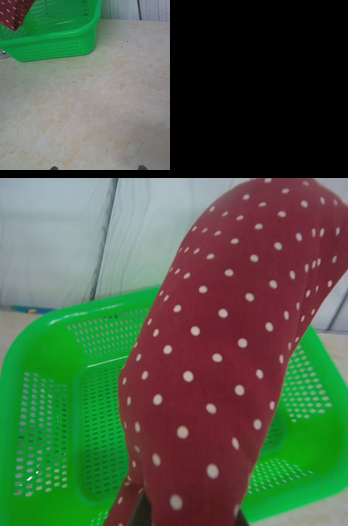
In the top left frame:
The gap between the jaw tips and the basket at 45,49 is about 34.8 cm.
